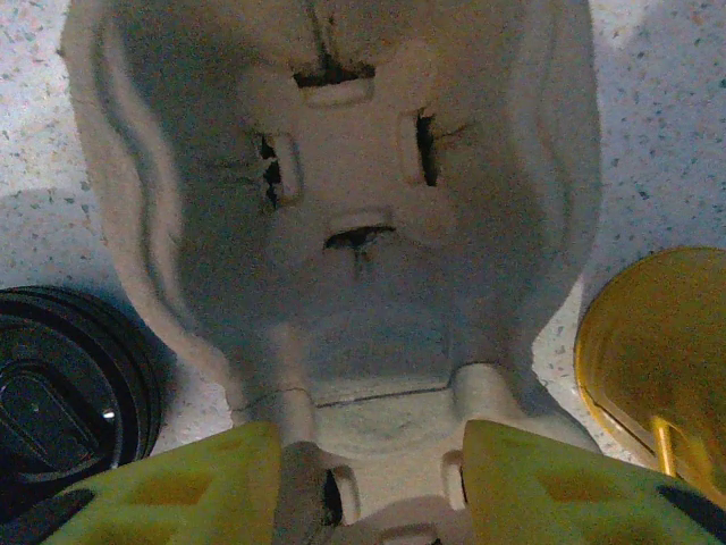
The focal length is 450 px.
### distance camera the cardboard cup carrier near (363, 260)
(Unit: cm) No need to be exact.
Measured from the camera, the cardboard cup carrier near (363, 260) is 12 centimetres away.

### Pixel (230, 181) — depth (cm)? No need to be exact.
Pixel (230, 181) is at a depth of 11 centimetres.

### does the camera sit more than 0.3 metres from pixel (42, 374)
nope

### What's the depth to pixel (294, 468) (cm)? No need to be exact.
From where the picture was taken, pixel (294, 468) is about 14 centimetres away.

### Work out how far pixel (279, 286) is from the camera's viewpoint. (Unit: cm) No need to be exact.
Looking through the camera, pixel (279, 286) is about 12 centimetres away.

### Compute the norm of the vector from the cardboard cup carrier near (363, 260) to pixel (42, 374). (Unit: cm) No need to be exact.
The distance of the cardboard cup carrier near (363, 260) from pixel (42, 374) is about 13 centimetres.

